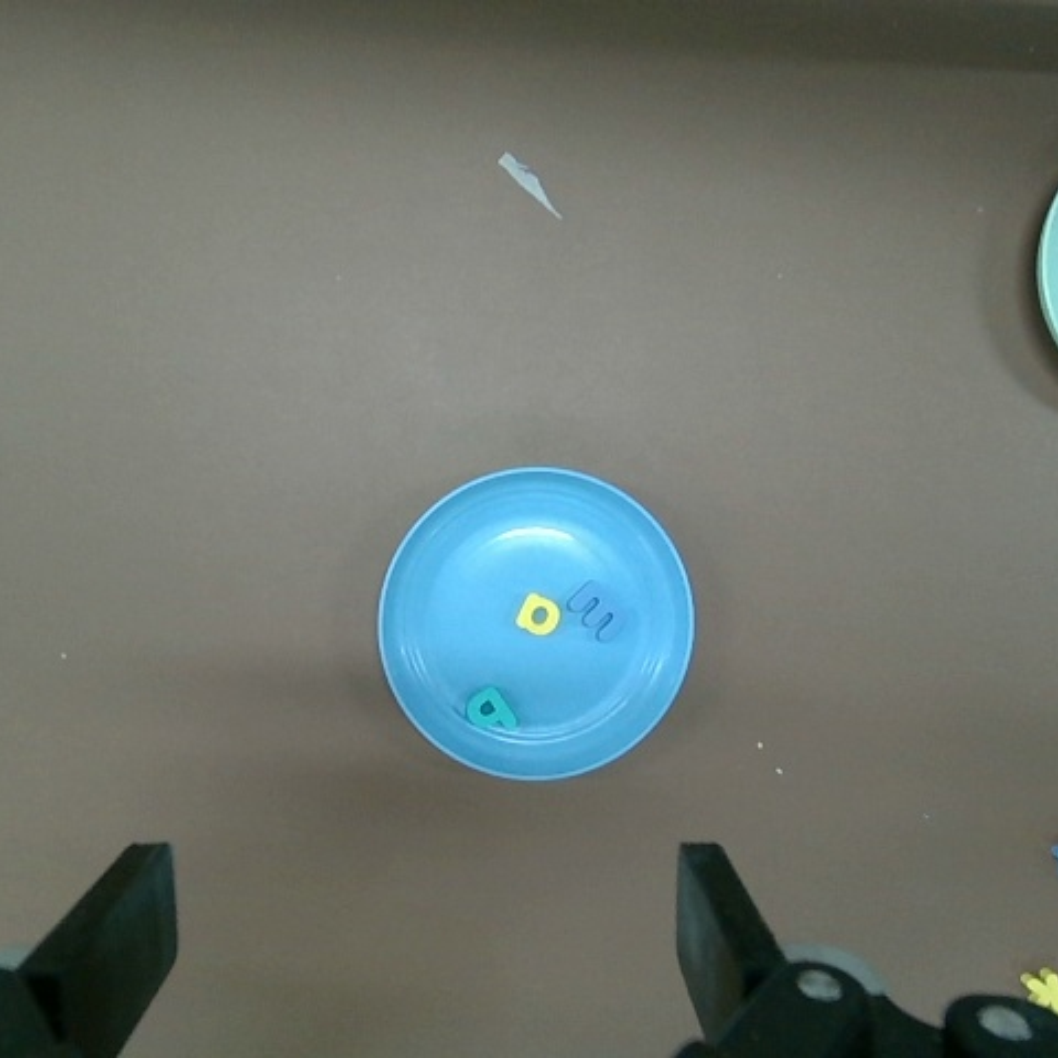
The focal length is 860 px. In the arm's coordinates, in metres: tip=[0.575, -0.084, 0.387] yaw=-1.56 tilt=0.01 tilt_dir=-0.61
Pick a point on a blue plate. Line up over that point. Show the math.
Blue plate: at (433, 554)
Going straight down, the gripper lands at: (463, 589)
Error right in the image ≈ -0.019 m
Error up in the image ≈ 0.024 m
Image right, in the arm's axes = (cos(yaw), sin(yaw)) = (cos(-1.56), sin(-1.56)) = (0.011, -1.000)
Image up, in the arm's axes = (-sin(yaw), cos(yaw)) = (1.000, 0.011)
Move = error right × image right + error up × image up = -0.019 × (0.011, -1.000) + 0.024 × (1.000, 0.011) = (0.024, 0.019) m
Goal = tip + move = (0.575, -0.084) + (0.024, 0.019) = (0.599, -0.065) m
Length of the move = √(0.024² + 0.019²) = 0.031 m
Lined up to begin with (within 0.02 m)? 0.031 ≥ 0.02, so no
